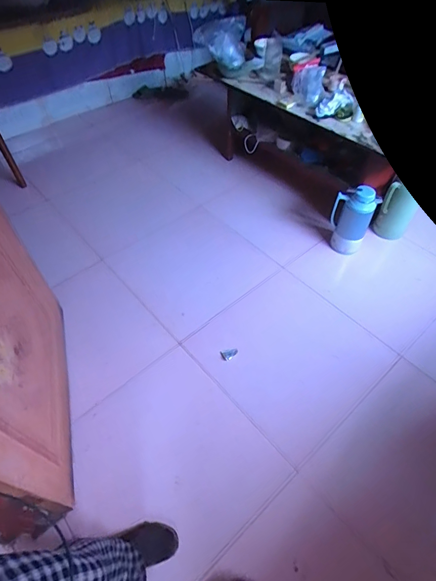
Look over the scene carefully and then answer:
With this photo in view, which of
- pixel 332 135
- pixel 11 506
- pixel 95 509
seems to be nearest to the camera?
pixel 11 506

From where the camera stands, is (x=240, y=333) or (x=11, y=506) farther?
(x=240, y=333)

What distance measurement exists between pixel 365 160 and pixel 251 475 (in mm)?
1293

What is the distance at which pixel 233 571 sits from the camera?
0.93 metres

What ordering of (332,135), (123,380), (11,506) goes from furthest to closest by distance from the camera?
(332,135), (123,380), (11,506)

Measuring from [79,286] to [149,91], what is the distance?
1217mm

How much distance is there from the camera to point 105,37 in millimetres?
1562

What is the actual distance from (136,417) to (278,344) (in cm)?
58.2

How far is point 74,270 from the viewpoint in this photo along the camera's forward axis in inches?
62.25

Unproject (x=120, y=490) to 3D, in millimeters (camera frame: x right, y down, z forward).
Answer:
(-297, 610, 1064)

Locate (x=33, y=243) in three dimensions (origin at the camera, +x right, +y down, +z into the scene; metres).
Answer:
(-0.842, -0.215, 1.596)

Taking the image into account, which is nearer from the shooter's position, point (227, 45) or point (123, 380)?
point (123, 380)

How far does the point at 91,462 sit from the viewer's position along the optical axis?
109.7cm

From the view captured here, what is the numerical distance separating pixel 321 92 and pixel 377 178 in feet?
1.37

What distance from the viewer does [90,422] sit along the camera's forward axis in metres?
1.16

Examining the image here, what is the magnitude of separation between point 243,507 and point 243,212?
136.8cm

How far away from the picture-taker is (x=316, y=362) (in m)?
1.34

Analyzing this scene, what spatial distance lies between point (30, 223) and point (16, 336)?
933 millimetres

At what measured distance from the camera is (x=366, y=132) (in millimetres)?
1382

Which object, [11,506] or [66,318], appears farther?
[66,318]

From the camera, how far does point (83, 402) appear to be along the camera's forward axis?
3.863 ft

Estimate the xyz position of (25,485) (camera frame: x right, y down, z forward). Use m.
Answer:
(-0.421, 0.426, 0.764)

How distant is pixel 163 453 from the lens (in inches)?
44.67
